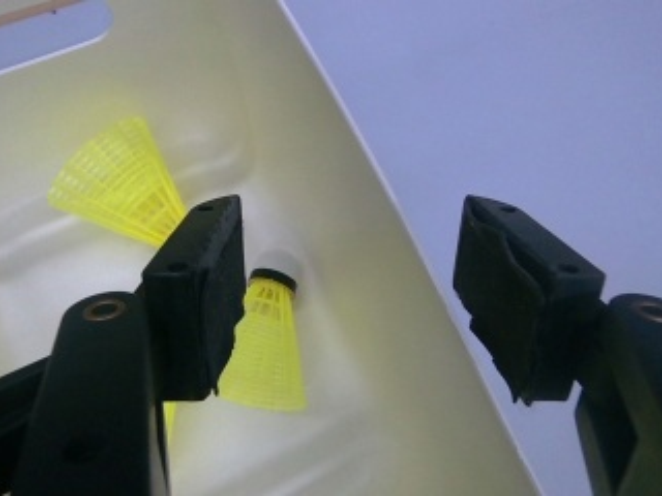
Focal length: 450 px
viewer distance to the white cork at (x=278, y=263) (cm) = 25.6
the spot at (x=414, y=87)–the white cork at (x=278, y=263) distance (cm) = 15.4
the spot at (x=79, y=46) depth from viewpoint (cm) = 18.8
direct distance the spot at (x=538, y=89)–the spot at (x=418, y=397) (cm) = 22.8
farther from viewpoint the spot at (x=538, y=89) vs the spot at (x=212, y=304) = spot at (x=538, y=89)
